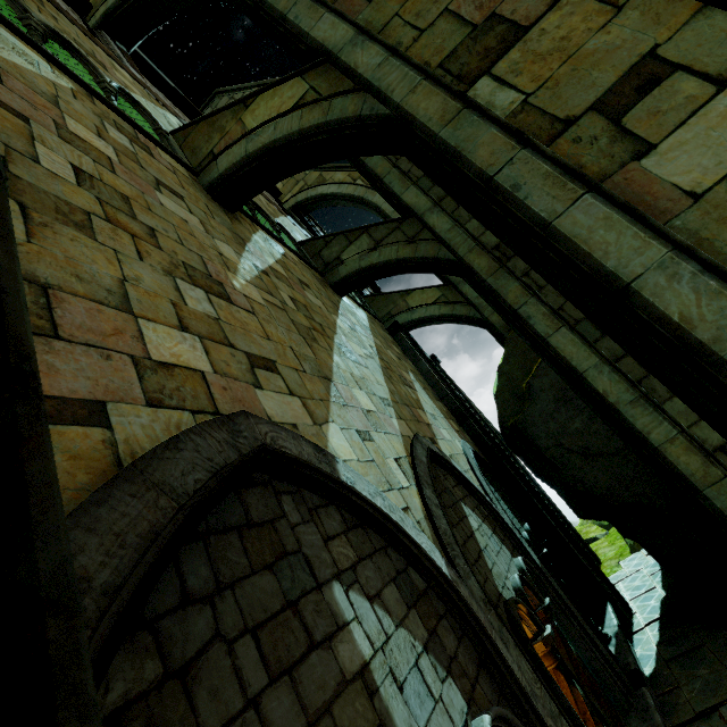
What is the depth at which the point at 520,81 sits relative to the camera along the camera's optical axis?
4.09 metres

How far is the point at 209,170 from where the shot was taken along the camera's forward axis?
6.30 metres

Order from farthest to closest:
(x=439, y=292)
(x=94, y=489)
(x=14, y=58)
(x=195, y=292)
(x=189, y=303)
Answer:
(x=439, y=292), (x=14, y=58), (x=195, y=292), (x=189, y=303), (x=94, y=489)

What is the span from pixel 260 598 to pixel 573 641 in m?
6.41

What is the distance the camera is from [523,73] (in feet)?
13.4

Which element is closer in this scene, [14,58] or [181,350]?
[181,350]

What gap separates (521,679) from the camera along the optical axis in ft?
10.3

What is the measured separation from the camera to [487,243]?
8.27m

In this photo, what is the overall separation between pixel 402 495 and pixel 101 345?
10.4ft

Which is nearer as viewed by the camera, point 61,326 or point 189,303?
point 61,326

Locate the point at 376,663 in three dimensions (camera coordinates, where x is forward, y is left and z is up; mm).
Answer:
(2133, -77, -1763)

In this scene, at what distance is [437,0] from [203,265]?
4748mm

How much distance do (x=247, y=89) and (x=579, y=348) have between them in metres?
14.6

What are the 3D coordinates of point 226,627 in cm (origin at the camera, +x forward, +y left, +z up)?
(159, 60, -116)

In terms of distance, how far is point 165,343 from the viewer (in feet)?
8.27

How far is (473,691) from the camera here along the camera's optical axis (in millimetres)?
2688

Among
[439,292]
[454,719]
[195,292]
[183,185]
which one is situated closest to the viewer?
[454,719]

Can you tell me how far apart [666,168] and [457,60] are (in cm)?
283

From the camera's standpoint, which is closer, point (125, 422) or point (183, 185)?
point (125, 422)

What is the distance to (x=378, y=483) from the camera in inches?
148

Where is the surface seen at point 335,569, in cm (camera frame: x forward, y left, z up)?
(241, 18, -136)

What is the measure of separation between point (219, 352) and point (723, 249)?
423cm

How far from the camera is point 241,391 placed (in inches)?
113
